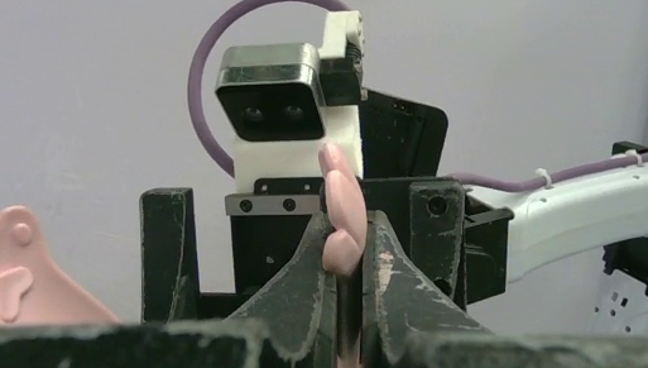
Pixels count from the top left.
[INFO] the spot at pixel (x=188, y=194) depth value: 24 centimetres
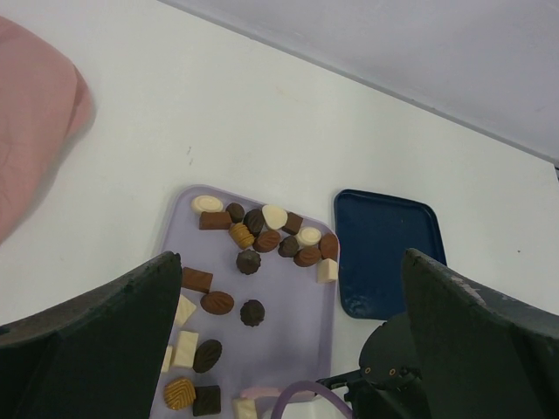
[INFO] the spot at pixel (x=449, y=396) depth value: 10 centimetres
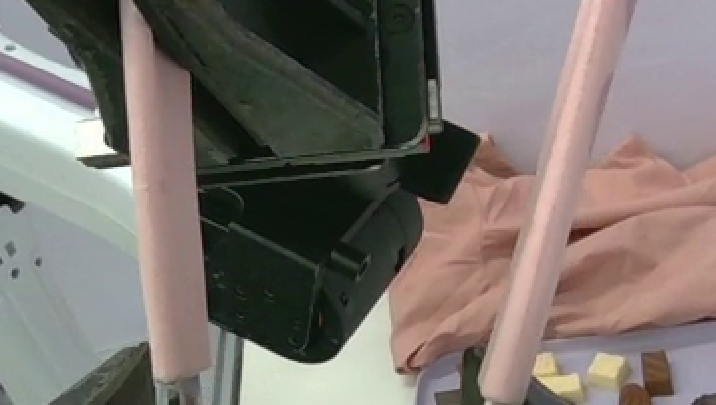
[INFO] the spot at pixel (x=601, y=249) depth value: 72 centimetres
